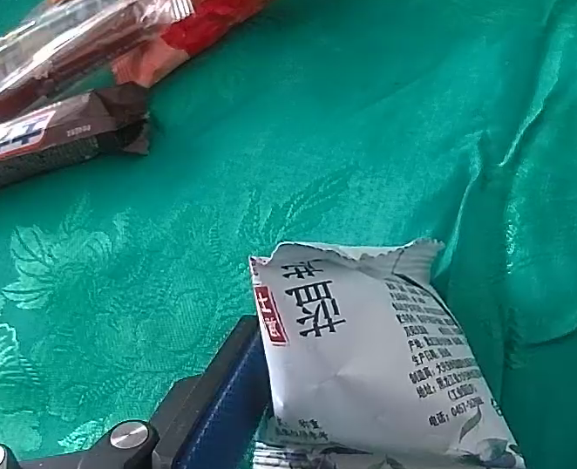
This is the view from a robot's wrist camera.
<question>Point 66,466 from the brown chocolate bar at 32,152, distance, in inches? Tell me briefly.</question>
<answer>Close to 4.9 inches.</answer>
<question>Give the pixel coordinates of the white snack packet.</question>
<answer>373,375</answer>
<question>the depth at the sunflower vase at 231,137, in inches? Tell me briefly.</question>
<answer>There isn't a sunflower vase in this view.</answer>
